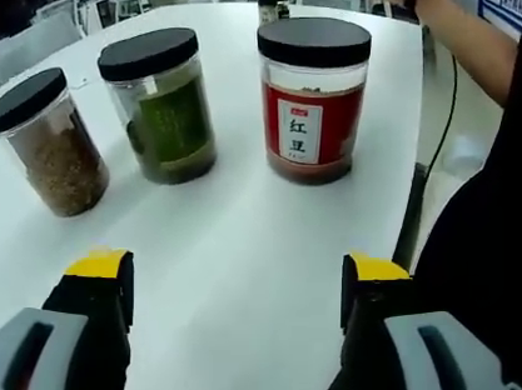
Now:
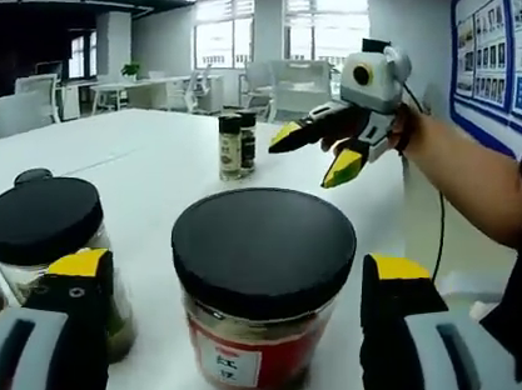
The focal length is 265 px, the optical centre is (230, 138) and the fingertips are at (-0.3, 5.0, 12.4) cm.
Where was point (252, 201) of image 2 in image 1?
[303, 19]
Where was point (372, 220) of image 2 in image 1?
[392, 82]
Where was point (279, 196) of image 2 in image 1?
[322, 20]
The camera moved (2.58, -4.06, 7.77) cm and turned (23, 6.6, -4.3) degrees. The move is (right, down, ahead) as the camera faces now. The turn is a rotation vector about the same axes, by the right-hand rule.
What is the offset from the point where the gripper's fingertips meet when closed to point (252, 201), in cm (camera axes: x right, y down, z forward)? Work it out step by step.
Same point in image 1: (303, 19)
Lens distortion: too large to triangulate
Depth by eye: about 13.3 cm
Right of the camera = (x - centre x) * depth / focal length = (252 - 230) * 13.3 / 265 = 1.1 cm
Down from the camera = (y - centre y) * depth / focal length = (201 - 138) * 13.3 / 265 = 3.2 cm
Offset = (right, down, depth) - fingertips = (1.1, 3.2, 13.3) - (-0.3, 5.0, 12.4) = (1.4, -1.8, 0.9) cm
Between the fingers? maybe
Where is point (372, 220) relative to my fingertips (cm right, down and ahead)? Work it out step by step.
Same point in image 1: (392, 82)
Lens distortion: too large to triangulate
Depth by eye: about 30.5 cm
Right of the camera: about 18.9 cm
Down from the camera: about 11.0 cm
Offset = (right, down, depth) - fingertips = (18.9, 11.0, 30.5) - (-0.3, 5.0, 12.4) = (19.2, 6.0, 18.1) cm
Between the fingers? no
